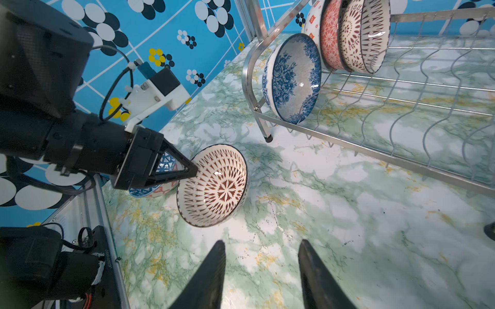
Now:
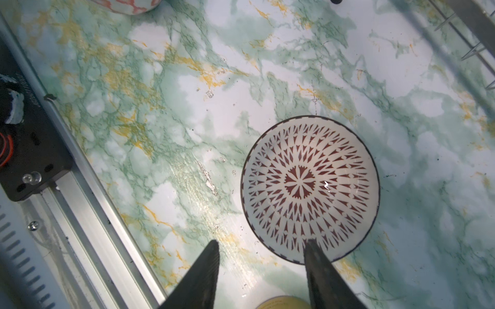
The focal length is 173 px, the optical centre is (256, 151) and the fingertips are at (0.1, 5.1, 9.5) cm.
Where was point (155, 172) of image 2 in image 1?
[168, 298]
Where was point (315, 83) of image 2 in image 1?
[268, 190]
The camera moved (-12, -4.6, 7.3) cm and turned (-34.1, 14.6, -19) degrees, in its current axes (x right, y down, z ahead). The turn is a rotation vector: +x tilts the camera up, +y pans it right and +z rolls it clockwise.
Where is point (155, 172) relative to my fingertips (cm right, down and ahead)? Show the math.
In image 1: (168, 298)
Lens distortion: small
Corrected for the turn = (168, 298) rotated by (34.1, -14.6, 19) degrees = (105, 144)
Disparity in x = 105 - 155 = -50 px
Pixels from centre = 105 - 256 = -151 px
Depth = (focal length · move right - pixels from centre · move ahead) / disparity = (173 · (-12) - (-151) · 7.3) / (-50) = (-2076 - (-1102.3)) / (-50) = -973.7 / (-50) = 19.5 cm
Right of the camera ≈ -11.5 cm
Down from the camera ≈ 2.2 cm
Offset = (right, down, depth) - fingertips = (-11.5, 2.2, 19.5) - (0.1, 5.1, 9.5) = (-11.6, -2.9, 10.0) cm
Between the fingers? no
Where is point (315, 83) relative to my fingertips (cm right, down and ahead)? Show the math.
In image 1: (268, 190)
Lens distortion: small
Corrected for the turn = (268, 190) rotated by (34.1, -14.6, 19) degrees = (226, 78)
Disparity in x = 226 - 315 = -89 px
Pixels from centre = 226 - 256 = -30 px
Depth = (focal length · move right - pixels from centre · move ahead) / disparity = (173 · (-12) - (-30) · 7.3) / (-89) = (-2076 - (-219)) / (-89) = -1857 / (-89) = 20.9 cm
Right of the camera ≈ 7.0 cm
Down from the camera ≈ -7.7 cm
Offset = (right, down, depth) - fingertips = (7.0, -7.7, 20.9) - (0.1, 5.1, 9.5) = (6.9, -12.8, 11.4) cm
Between the fingers? no
